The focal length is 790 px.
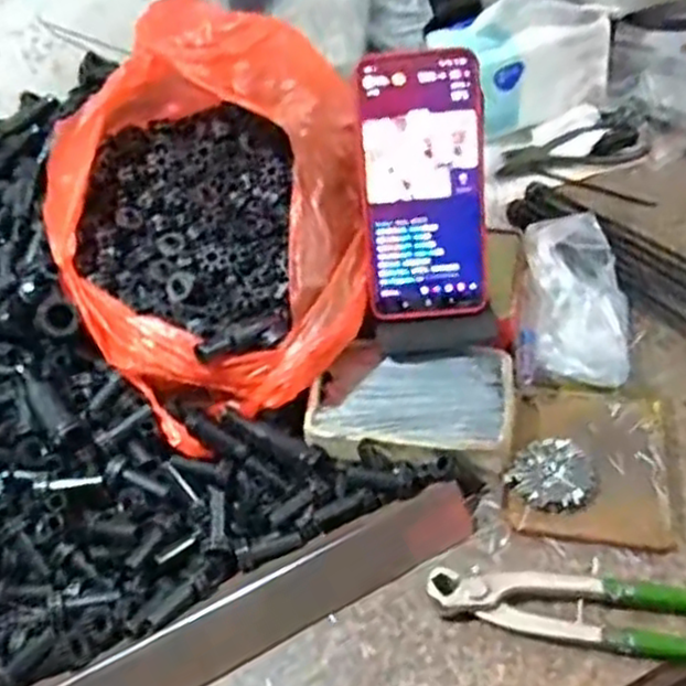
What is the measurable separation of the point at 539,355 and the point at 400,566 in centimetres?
17.7

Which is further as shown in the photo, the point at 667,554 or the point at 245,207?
the point at 245,207

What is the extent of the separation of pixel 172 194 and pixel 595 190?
387 mm

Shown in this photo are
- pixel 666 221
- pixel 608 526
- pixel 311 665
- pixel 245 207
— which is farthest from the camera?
pixel 666 221

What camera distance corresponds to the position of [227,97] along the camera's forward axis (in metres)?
0.515

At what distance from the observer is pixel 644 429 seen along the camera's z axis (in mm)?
519

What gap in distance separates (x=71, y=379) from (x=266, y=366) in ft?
0.422

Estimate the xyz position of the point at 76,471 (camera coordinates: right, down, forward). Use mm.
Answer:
(-160, 77, 470)

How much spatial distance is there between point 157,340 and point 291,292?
88mm

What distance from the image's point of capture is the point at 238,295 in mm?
511

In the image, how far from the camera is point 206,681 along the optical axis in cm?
42.1

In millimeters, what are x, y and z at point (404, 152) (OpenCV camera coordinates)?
(39, -120, 499)

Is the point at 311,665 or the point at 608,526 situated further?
the point at 608,526

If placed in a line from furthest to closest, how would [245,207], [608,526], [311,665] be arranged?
[245,207]
[608,526]
[311,665]

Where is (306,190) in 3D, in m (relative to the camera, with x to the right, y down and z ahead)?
(-0.024, -0.098, 0.506)

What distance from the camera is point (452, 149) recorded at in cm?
49.8

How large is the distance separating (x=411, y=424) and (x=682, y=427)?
0.592 feet

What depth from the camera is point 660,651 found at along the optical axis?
1.328 feet

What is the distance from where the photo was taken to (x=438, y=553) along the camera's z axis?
18.26 inches

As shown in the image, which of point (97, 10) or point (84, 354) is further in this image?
point (97, 10)

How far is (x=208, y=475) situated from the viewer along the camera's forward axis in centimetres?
48.6

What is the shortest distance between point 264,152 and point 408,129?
0.131 m

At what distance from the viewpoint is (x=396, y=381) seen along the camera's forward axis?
0.520m
